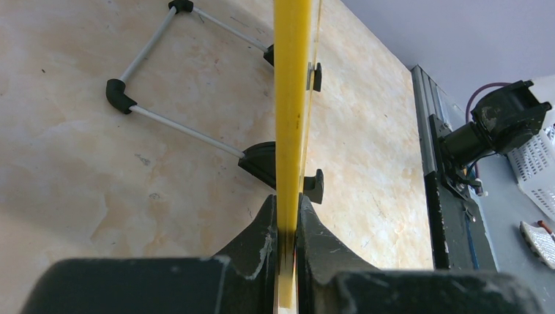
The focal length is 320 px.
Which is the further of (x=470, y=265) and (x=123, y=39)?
(x=470, y=265)

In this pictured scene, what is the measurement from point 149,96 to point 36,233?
0.383 feet

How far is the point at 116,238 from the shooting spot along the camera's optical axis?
170 millimetres

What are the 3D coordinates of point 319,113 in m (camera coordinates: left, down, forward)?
(-0.050, -0.051, 0.370)

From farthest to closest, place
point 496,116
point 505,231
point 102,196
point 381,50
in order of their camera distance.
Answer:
1. point 381,50
2. point 505,231
3. point 496,116
4. point 102,196

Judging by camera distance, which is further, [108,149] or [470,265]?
[470,265]

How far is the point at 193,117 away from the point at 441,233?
342mm

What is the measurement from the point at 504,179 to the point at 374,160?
544mm

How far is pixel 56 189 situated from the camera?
16.5 cm

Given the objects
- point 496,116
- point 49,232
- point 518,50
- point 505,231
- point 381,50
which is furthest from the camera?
point 518,50

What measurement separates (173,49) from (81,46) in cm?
7.2

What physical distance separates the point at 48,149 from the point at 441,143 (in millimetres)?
549

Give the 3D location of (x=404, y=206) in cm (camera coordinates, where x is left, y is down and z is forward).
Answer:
(-15.6, 6.0, 38.0)

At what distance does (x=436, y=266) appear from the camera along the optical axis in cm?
36.9

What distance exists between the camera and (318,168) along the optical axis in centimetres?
31.3

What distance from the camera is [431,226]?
0.415 m

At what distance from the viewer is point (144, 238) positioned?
7.03 inches

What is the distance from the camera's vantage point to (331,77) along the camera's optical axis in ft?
1.451

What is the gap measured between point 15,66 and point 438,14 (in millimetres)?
782

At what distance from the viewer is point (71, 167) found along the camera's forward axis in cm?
17.5

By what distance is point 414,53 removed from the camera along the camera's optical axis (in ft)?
2.533

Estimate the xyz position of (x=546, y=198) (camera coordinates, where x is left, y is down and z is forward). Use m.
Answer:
(-0.698, 0.108, 0.787)

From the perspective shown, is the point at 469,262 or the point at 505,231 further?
the point at 505,231
